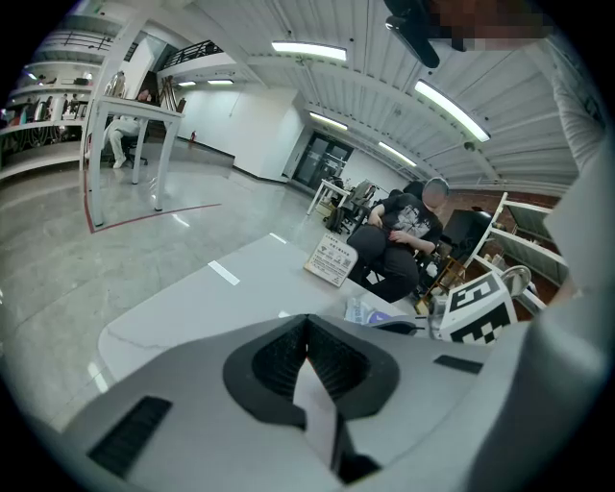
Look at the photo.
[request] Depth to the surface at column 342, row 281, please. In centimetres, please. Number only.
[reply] 38.8
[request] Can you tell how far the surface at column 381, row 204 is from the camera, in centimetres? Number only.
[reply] 113.2
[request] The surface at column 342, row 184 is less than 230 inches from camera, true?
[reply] yes
